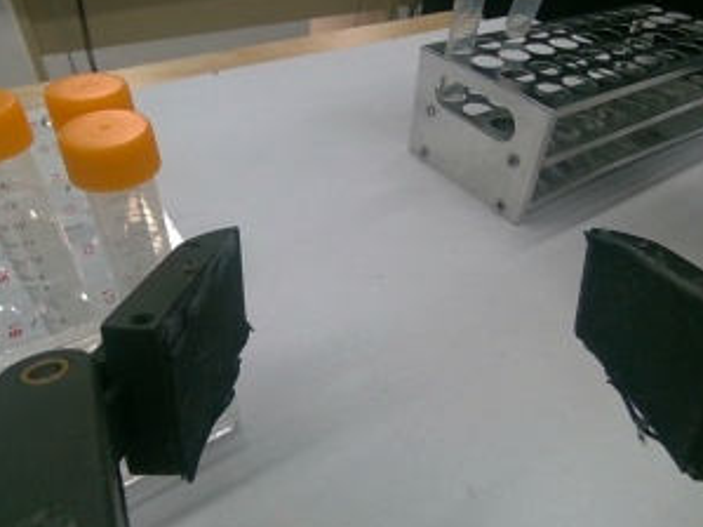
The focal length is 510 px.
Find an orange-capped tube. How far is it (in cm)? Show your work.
Pixel: (81, 95)
Opposite edges: (49, 107), (128, 85)
Apparent span = √((128 - 49)² + (107 - 85)²) = 82 px
True span ≈ 2.0 cm
Distance from the camera = focal length · true span / apparent span = 510 · 2.0 / 82 = 12.4 cm
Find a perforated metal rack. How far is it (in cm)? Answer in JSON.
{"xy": [544, 109], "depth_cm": 25.6}
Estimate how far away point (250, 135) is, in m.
0.365
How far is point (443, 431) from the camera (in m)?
0.198
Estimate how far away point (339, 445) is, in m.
0.191
